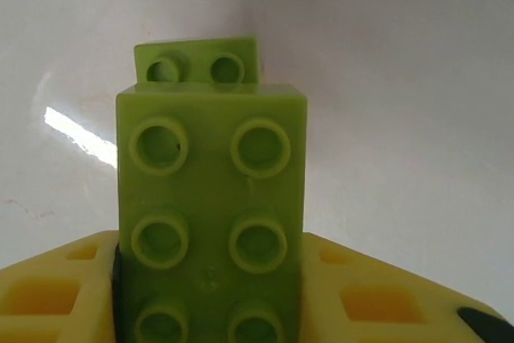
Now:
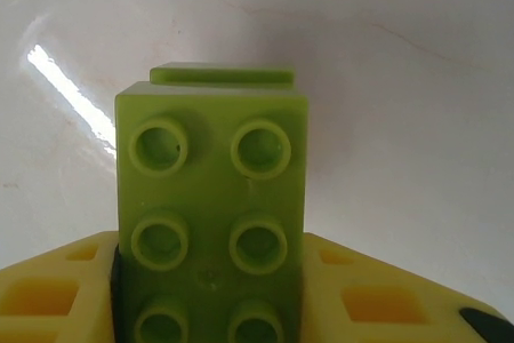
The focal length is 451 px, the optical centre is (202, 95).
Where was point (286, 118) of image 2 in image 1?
moved
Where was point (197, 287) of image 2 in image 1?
moved
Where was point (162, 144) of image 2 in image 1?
moved
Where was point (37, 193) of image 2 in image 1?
[71, 214]
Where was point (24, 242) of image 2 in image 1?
hidden
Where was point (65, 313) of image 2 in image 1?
on the gripper
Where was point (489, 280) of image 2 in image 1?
[491, 169]
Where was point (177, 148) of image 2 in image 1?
moved
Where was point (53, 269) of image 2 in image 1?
on the gripper
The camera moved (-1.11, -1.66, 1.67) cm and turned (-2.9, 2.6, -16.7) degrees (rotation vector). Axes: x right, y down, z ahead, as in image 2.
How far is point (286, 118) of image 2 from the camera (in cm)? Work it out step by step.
Match in image 1: it moved, so can't triangulate
Depth by eye ≈ 7.5 cm
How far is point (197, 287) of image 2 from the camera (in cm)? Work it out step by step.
Match in image 1: it moved, so can't triangulate
Depth by eye ≈ 7.9 cm
